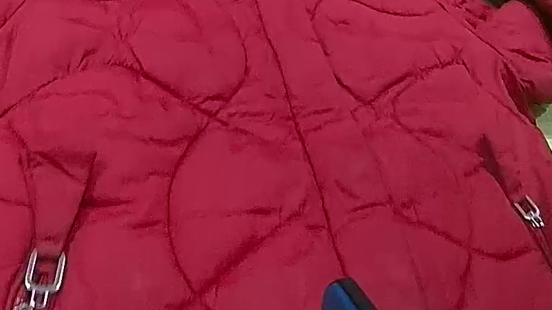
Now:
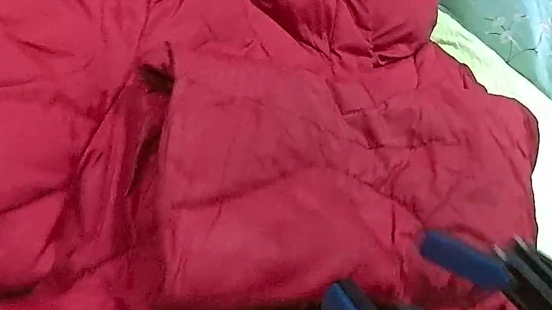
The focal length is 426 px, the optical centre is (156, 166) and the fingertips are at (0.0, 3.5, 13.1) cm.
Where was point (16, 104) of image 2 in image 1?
out of view
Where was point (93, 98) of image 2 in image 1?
[2, 9]
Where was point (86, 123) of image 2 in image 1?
out of view
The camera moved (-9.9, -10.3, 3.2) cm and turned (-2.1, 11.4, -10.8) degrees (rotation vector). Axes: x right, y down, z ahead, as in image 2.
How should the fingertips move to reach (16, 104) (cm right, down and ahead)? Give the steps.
Match in image 1: out of view, so can't triangulate
Estimated depth ≈ 16.6 cm
Right of the camera ≈ -5.7 cm
Down from the camera ≈ -2.6 cm
From the fingertips = (right, down, depth) - fingertips = (-5.7, -2.6, 16.6) - (0.0, 3.5, 13.1) = (-5.7, -6.1, 3.5) cm
Would closing now pinch that exact spot? no
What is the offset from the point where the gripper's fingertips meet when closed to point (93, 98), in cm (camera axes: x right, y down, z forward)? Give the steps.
Match in image 1: (2, 9)
Lens distortion: too large to triangulate
Estimated depth ≈ 19.6 cm
Right of the camera = (x - centre x) * depth / focal length = (93 - 156) * 19.6 / 426 = -2.9 cm
Down from the camera = (y - centre y) * depth / focal length = (98 - 166) * 19.6 / 426 = -3.1 cm
From the fingertips = (right, down, depth) - fingertips = (-2.9, -3.1, 19.6) - (0.0, 3.5, 13.1) = (-2.9, -6.6, 6.5) cm
Would closing now pinch that exact spot? no
